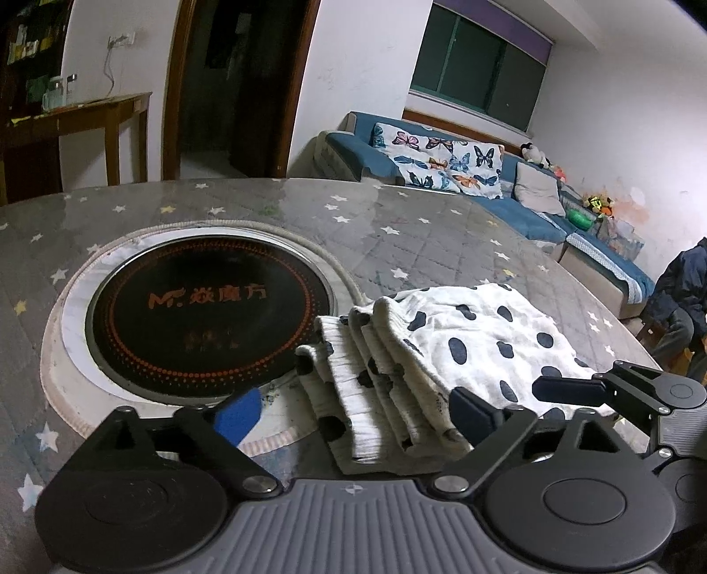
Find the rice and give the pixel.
no rice in this image

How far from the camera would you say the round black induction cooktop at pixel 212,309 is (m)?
0.3 m

